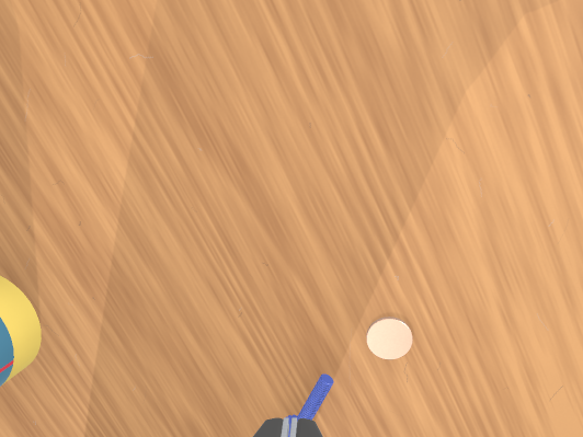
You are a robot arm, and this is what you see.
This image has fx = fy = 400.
Distance to the spot at (322, 417) exceeds distance to the spot at (490, 183) by how much? Tell me briefly. -> Just about 0.033 m.
Depth of the bolt at (313, 400) from the viewer? Tell me briefly. -> Somewhere near 0.159 m.
How far off is the coin at (389, 337) from whoever took this picture? Tell me briefly. -> It's 0.156 m away.
Is distance camera to the spot at (69, 203) smaller than 0.2 m? -> yep
please estimate depth for the spot at (356, 428)
Tell me briefly. -> It's 0.170 m away.
How far away does the spot at (11, 282) sit from the point where this was shot? Tell me briefly. -> Looks like 0.179 m.
